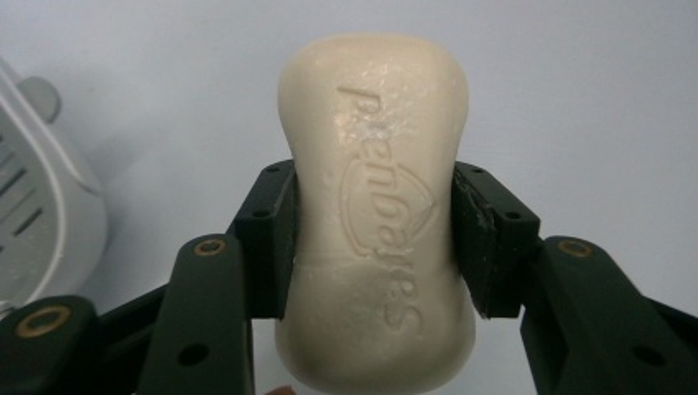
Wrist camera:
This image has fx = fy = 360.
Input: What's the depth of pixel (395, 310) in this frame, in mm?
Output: 74 millimetres.
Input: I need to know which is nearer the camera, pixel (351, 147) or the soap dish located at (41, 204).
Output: Pixel (351, 147).
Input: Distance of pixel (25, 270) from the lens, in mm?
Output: 129 millimetres.
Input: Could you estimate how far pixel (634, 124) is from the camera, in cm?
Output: 19.7 centimetres.
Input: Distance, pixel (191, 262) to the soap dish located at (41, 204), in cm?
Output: 9.4 centimetres.
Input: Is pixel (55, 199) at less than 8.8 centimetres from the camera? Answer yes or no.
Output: No.
